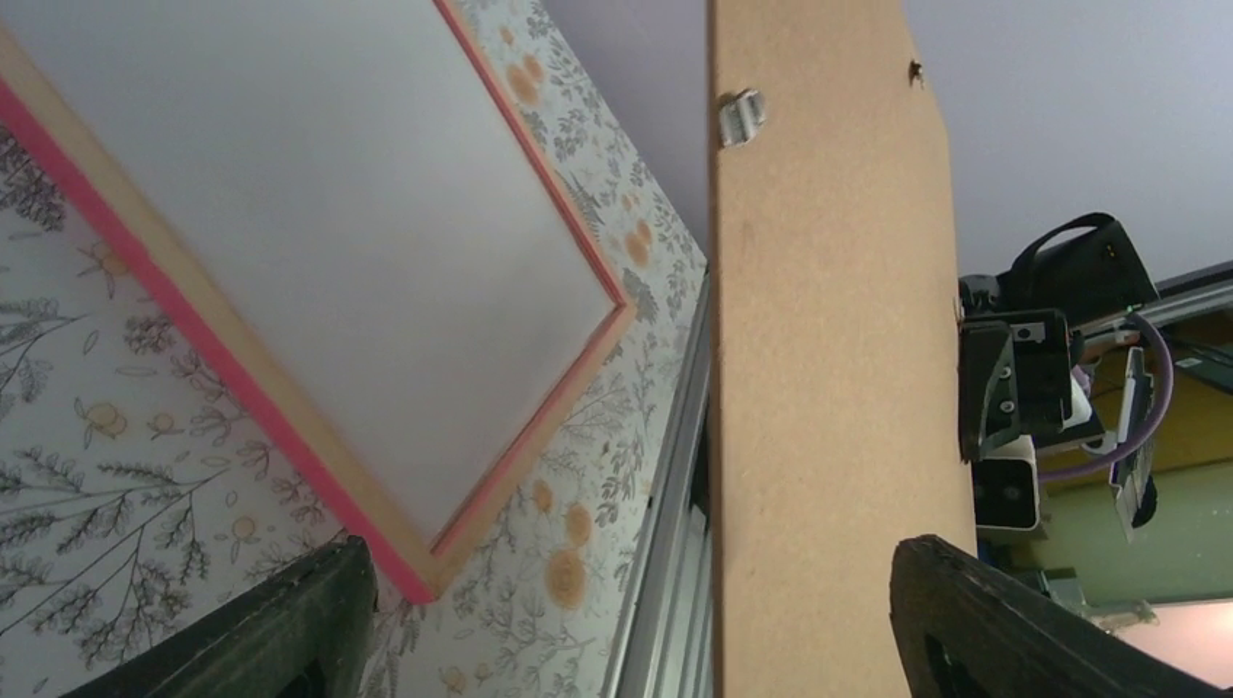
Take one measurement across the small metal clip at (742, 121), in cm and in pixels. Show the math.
True size ~ 1.1 cm
Opposite edges: (742, 92), (742, 144)
Apparent size = 144 - 92 = 52 px
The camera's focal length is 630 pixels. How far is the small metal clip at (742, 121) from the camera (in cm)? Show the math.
Distance = focal length * true size / apparent size = 630 * 1.1 / 52 = 13.3 cm
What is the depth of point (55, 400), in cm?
23.1
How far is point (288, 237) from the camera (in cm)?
33.2
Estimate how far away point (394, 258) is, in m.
0.388
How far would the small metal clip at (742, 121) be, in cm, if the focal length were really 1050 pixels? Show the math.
Distance = focal length * true size / apparent size = 1050 * 1.1 / 52 = 22.2 cm
